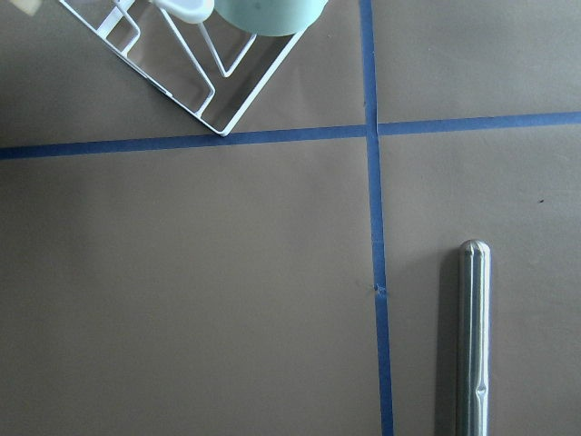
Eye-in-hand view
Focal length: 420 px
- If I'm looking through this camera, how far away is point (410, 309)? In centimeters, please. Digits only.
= 35.0
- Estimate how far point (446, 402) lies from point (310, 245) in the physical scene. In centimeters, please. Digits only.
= 17.4
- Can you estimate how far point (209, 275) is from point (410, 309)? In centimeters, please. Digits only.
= 17.0
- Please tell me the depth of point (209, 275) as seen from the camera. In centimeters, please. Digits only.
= 35.2
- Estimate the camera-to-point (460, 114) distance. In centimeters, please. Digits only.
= 34.5
